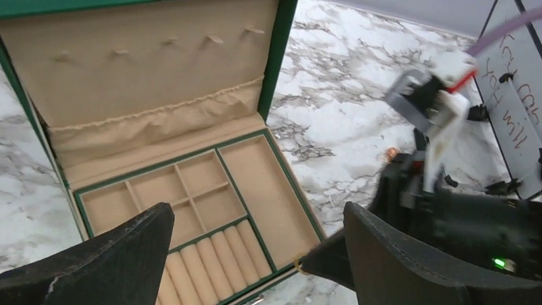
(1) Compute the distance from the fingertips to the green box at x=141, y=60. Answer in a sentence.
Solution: The gap between the jaw tips and the green box is about 197 mm.
